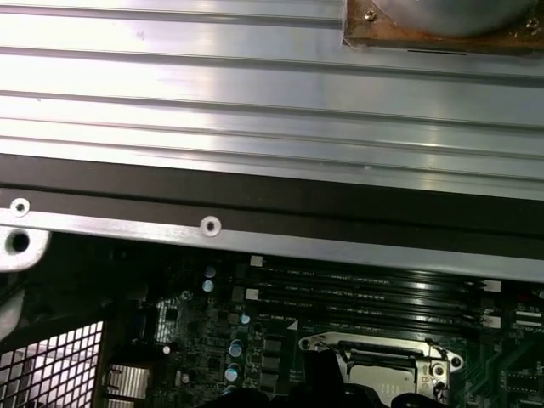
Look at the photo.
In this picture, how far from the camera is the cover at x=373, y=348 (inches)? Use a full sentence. The cover at x=373, y=348 appears at a camera distance of 8 inches.
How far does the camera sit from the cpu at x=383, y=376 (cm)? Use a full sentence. Measured from the camera, the cpu at x=383, y=376 is 21 centimeters away.
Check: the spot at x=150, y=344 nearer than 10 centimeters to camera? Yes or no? No.
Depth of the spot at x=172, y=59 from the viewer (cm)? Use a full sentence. The estimated depth of the spot at x=172, y=59 from the camera is 27 centimeters.
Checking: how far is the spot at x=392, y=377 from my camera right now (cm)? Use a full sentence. The spot at x=392, y=377 has a depth from the camera of 21 centimeters.
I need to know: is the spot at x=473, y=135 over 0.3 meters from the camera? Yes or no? No.
